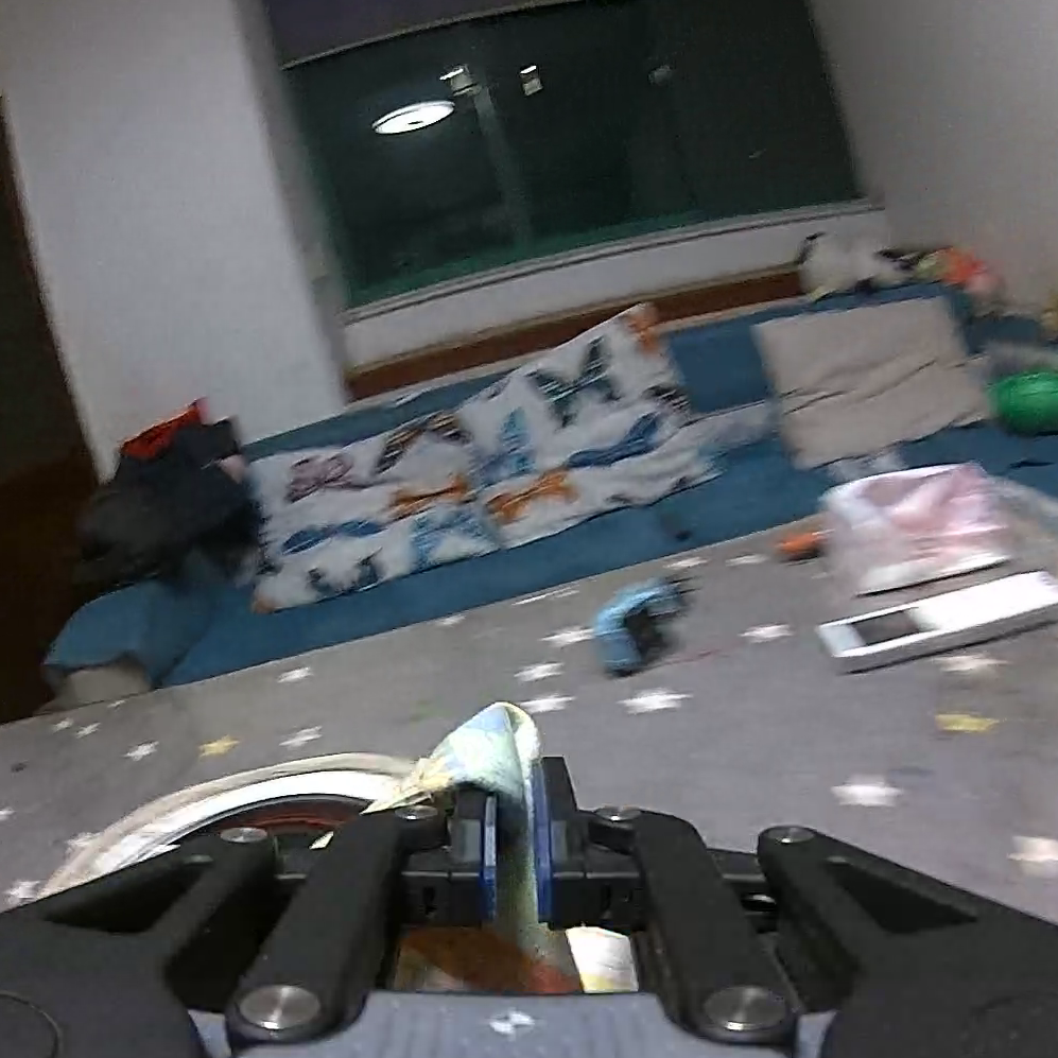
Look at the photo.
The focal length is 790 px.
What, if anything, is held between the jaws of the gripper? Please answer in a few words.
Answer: A pale, patterned piece of cloth.
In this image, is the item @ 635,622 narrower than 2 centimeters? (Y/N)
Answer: N.
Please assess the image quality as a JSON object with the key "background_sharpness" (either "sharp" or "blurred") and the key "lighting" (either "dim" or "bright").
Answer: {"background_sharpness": "blurred", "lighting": "dim"}
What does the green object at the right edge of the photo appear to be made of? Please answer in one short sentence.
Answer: It appears to be made of smooth plastic or rubber.
